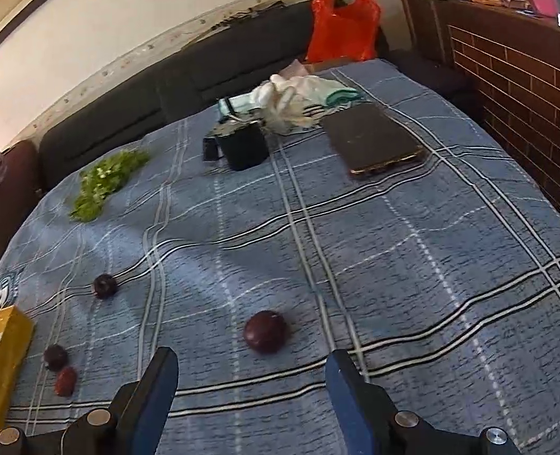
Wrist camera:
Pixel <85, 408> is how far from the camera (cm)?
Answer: Its depth is about 20.1 cm.
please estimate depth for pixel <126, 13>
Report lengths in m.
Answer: The camera is 1.245 m from pixel <126, 13>.
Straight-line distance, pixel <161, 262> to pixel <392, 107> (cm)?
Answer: I get 32.7 cm.
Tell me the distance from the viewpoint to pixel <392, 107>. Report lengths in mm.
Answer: It's about 373 mm away.
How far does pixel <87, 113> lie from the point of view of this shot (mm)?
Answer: I'd estimate 1371 mm.
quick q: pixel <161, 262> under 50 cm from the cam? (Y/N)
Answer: Y
